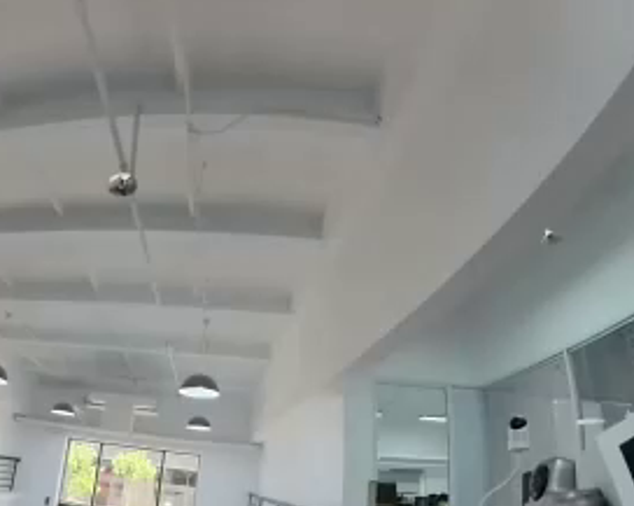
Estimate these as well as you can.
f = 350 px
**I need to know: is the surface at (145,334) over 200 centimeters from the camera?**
yes

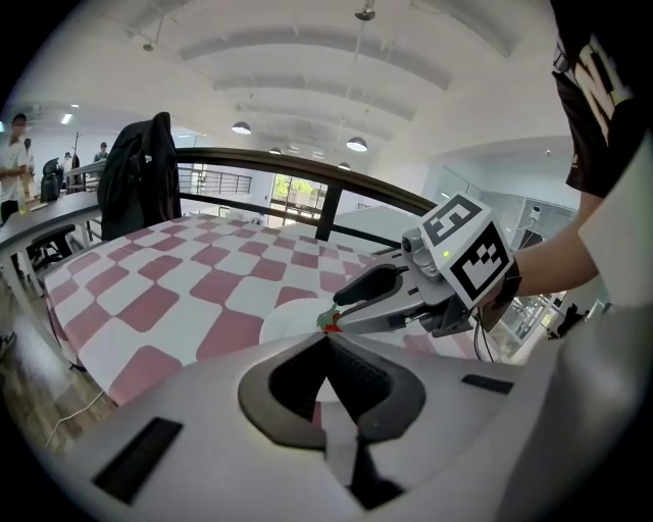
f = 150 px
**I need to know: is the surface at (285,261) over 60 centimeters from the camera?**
no

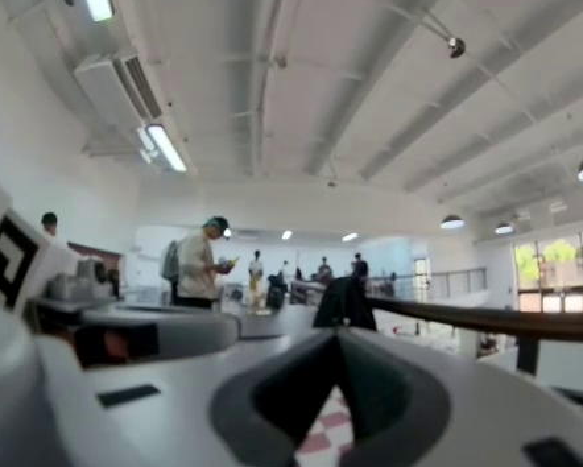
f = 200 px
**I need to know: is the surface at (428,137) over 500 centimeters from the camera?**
no

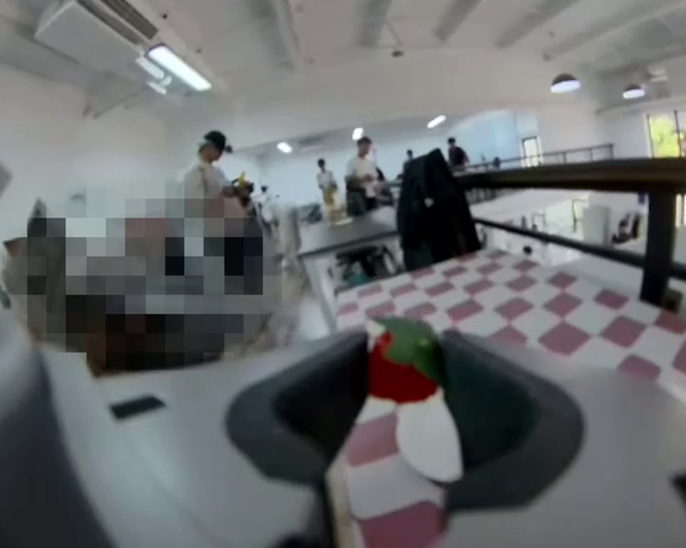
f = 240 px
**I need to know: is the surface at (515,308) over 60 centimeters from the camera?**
no

